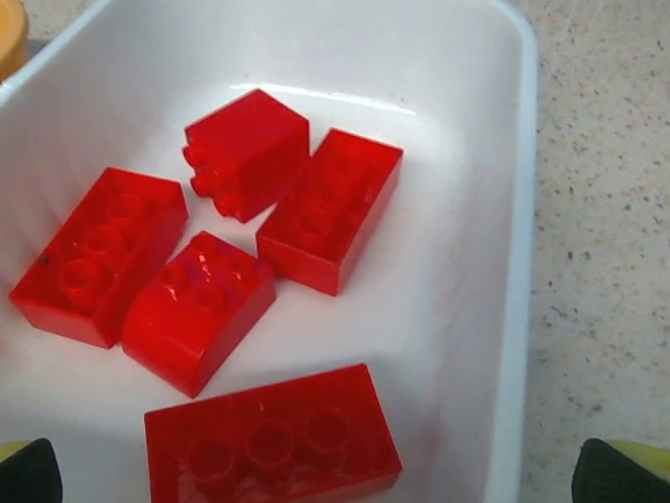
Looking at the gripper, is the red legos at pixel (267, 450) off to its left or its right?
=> left
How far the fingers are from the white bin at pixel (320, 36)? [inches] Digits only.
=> 7.5
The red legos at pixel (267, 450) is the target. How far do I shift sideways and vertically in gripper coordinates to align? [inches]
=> 0.5 to the left, 1.2 down
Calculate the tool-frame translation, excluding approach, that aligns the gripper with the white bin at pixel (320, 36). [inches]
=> 0.1 to the right, 2.5 up
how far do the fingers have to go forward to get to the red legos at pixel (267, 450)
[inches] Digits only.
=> 1.4
